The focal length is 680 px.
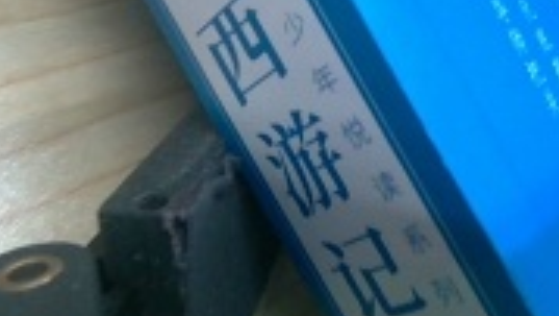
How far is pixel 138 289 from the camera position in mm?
69

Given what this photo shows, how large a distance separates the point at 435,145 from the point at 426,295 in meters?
0.016

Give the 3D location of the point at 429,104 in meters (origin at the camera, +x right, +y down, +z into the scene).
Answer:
(0.014, -0.005, 0.062)

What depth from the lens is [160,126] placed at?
0.108m

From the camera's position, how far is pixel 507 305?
6.2cm

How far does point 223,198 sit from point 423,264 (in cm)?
2.2

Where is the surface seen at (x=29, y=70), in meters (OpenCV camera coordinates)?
(-0.033, -0.012, 0.101)

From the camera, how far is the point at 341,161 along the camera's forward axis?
2.71 inches

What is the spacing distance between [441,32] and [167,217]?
0.032m

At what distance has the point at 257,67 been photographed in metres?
0.072

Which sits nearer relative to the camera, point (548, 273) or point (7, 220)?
point (548, 273)

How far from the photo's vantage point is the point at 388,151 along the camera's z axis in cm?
6.4

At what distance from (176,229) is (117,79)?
0.046 meters

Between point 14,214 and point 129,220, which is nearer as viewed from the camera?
point 129,220

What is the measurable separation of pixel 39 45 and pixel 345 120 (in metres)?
0.054

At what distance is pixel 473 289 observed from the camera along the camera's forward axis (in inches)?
2.51

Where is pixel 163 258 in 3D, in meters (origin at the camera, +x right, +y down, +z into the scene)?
(-0.010, 0.009, 0.067)

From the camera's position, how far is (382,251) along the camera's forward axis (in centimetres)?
7.0

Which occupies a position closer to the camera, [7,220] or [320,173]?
[320,173]

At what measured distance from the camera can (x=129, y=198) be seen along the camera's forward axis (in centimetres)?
6.9
